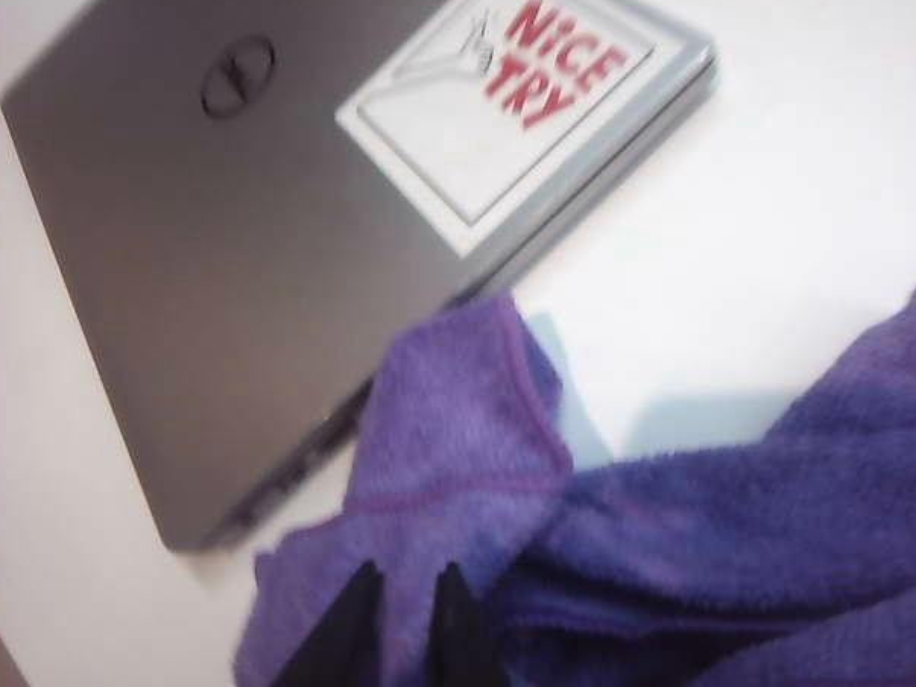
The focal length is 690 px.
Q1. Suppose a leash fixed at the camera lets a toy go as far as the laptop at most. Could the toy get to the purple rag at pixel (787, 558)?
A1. Yes

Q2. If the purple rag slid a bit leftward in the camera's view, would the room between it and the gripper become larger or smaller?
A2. Smaller

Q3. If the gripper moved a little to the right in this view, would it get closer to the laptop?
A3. No

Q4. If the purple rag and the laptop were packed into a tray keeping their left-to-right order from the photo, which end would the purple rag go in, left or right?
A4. Right

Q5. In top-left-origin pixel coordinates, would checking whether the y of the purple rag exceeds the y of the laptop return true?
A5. Yes

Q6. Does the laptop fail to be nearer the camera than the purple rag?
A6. Yes

